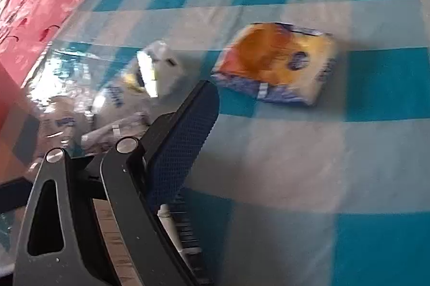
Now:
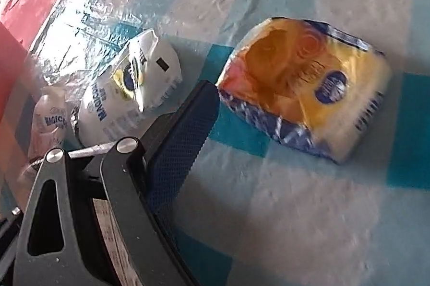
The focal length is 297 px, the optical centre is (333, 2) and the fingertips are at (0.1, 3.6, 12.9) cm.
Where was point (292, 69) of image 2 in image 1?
[269, 55]
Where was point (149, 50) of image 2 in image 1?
[158, 53]
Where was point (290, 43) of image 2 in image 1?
[266, 38]
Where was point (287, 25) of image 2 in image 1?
[264, 26]
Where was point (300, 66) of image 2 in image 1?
[274, 52]
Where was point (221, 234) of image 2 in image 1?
[222, 183]
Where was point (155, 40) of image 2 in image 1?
[162, 47]
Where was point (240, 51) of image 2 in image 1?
[233, 45]
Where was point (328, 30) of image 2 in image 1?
[292, 28]
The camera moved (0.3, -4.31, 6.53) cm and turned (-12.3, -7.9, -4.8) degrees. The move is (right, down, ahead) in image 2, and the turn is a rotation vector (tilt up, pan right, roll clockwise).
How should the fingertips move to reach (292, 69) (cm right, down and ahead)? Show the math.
In image 1: (269, 55)
Lens distortion: small
Without the rotation = (269, 55) rotated by (12.3, 7.9, 4.8) degrees = (310, -13)
Parallax in y = -13 - 69 = -82 px
Pixels from centre = -13 - 2 = -15 px
Depth = (focal length · move down - pixels from centre · move ahead) / parallax = (297 · (-4.31) - (-15) · 6.53) / (-82) = (-1280.07 - (-97.95)) / (-82) = -1182.12 / (-82) = 14.4 cm
Right of the camera ≈ -2.0 cm
Down from the camera ≈ 3.4 cm
Offset = (right, down, depth) - fingertips = (-2.0, 3.4, 14.4) - (0.1, 3.6, 12.9) = (-2.1, -0.2, 1.5) cm
Would closing now pinch that exact spot? no
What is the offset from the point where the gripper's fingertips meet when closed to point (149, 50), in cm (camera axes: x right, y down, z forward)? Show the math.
In image 1: (158, 53)
Lens distortion: noticeable, but triangulation still works here
Without the rotation = (158, 53) rotated by (12.3, 7.9, 4.8) degrees = (210, -25)
Parallax in y = -25 - 50 = -75 px
Pixels from centre = -25 - 2 = -27 px
Depth = (focal length · move down - pixels from centre · move ahead) / parallax = (297 · (-4.31) - (-27) · 6.53) / (-75) = (-1280.07 - (-176.31)) / (-75) = -1103.76 / (-75) = 14.7 cm
Right of the camera ≈ -10.8 cm
Down from the camera ≈ 2.8 cm
Offset = (right, down, depth) - fingertips = (-10.8, 2.8, 14.7) - (0.1, 3.6, 12.9) = (-10.9, -0.8, 1.8) cm
Would closing now pinch that exact spot? no
